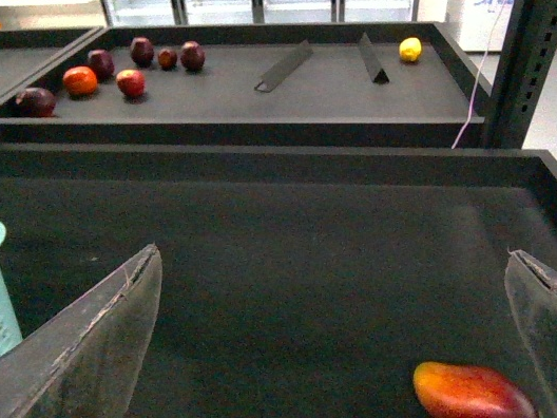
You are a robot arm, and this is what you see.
fingertip-to-oblong orange-yellow fruit near <473, 392> distance - 42 cm
